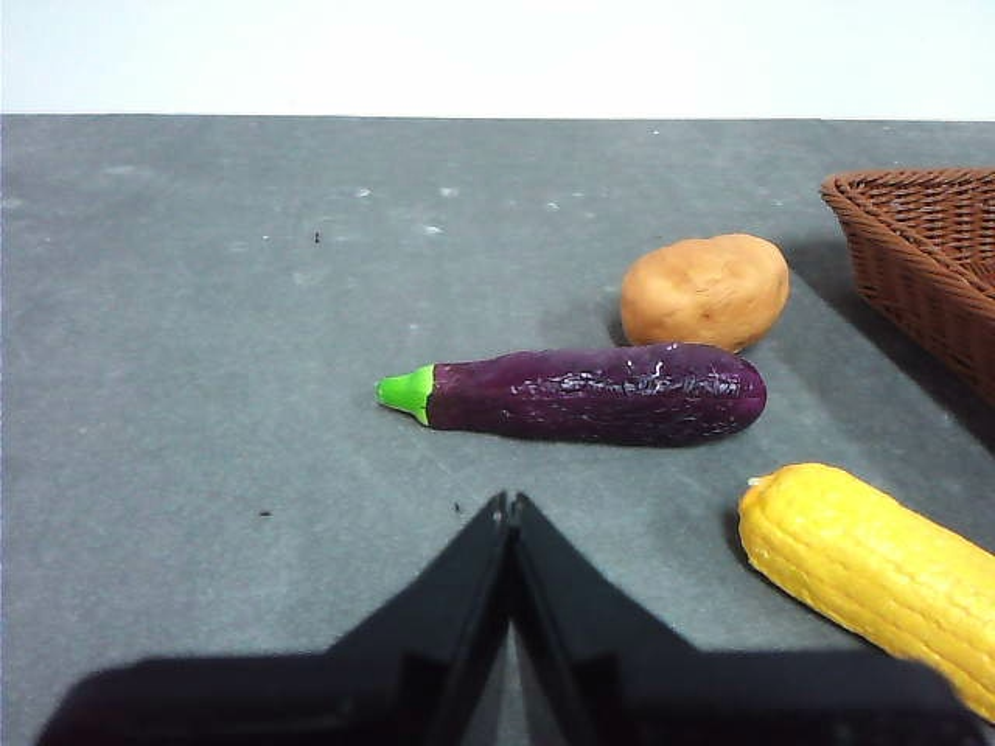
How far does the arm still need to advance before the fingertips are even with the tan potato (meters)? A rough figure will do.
0.22
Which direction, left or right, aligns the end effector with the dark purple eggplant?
right
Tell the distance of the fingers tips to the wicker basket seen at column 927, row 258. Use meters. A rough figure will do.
0.31
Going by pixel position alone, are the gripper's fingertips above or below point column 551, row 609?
Above.
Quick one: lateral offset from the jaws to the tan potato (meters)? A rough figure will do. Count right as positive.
0.09
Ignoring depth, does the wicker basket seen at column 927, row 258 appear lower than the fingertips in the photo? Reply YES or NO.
NO.
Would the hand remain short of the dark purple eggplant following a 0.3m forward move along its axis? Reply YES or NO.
NO.
